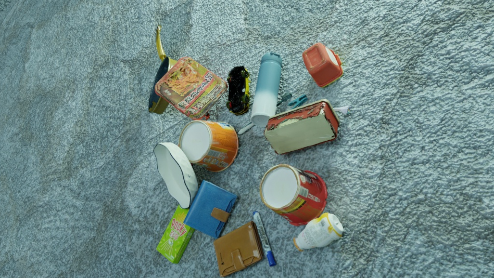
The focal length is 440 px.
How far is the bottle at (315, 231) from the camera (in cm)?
98.8
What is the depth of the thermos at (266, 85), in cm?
121.2
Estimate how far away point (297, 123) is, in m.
1.041
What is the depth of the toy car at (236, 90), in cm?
130.9
